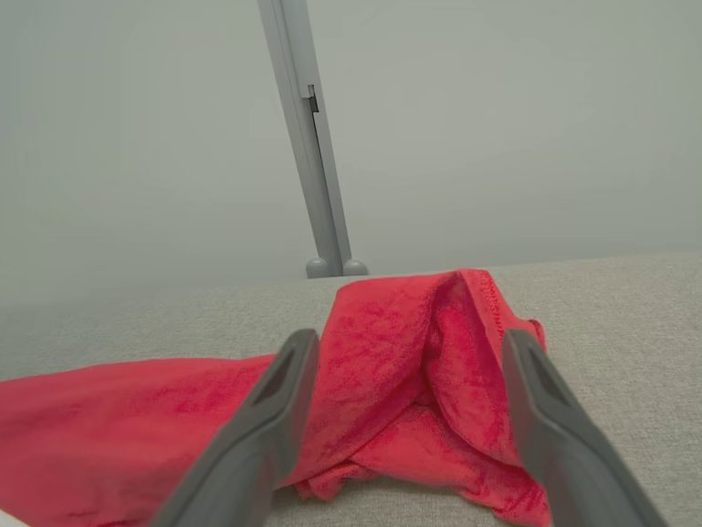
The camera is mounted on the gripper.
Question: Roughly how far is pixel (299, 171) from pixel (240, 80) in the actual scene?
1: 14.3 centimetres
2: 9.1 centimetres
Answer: 1: 14.3 centimetres

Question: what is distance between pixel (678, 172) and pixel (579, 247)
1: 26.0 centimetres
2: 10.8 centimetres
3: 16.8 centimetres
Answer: 3: 16.8 centimetres

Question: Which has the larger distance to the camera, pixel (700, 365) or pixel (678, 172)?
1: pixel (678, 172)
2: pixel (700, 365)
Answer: 1: pixel (678, 172)

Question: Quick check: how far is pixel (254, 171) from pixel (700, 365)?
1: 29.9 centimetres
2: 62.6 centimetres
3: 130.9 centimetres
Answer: 2: 62.6 centimetres

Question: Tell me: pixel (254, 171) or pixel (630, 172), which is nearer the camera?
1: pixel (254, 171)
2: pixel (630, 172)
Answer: 2: pixel (630, 172)

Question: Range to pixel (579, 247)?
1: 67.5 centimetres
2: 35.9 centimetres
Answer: 1: 67.5 centimetres

